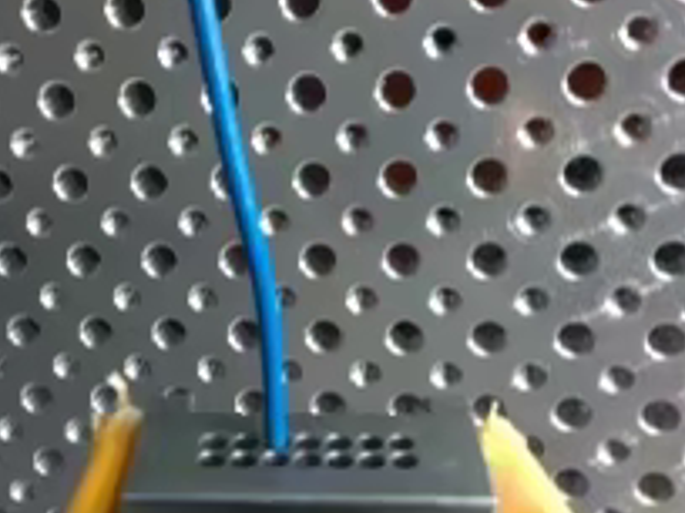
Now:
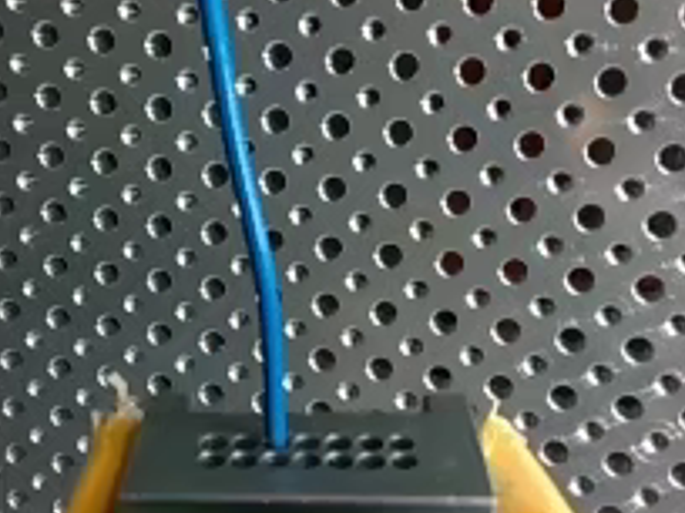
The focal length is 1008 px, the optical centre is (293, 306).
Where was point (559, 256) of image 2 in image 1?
[552, 62]
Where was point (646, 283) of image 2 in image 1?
[680, 85]
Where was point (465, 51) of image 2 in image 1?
out of view
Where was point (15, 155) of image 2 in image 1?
out of view
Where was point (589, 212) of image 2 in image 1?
out of view
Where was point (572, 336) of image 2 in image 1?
[582, 180]
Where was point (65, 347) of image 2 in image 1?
out of view
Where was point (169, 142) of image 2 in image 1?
out of view
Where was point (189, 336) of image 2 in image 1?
[53, 260]
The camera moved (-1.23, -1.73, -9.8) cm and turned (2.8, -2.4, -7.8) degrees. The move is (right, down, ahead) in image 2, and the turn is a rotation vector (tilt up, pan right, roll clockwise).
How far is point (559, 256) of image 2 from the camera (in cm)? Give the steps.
In image 1: (552, 62)
Lens distortion: small
Corrected for the turn = (552, 62) rotated by (-2.8, 2.4, 7.8) degrees = (622, 151)
Shift in y = 151 - 256 = -105 px
Pixels from centre = 151 - 306 = -155 px
Depth = (focal length · move down - pixels from centre · move ahead) / shift = (1008 · (-1.73) - (-155) · (-9.8)) / (-105) = (-1743.84 - 1519) / (-105) = -3262.84 / (-105) = 31.1 cm
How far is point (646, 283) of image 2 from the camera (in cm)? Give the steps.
In image 1: (680, 85)
Lens distortion: small
Corrected for the turn = (680, 85) rotated by (-2.8, 2.4, 7.8) degrees = (749, 190)
Shift in x = 749 - 646 = 103 px
Pixels from centre = 749 - 293 = 456 px
Depth = (focal length · move right - pixels from centre · move ahead) / shift = (1008 · (-1.23) - 456 · (-9.8)) / 103 = (-1239.84 - (-4468.8)) / 103 = 3228.96 / 103 = 31.3 cm
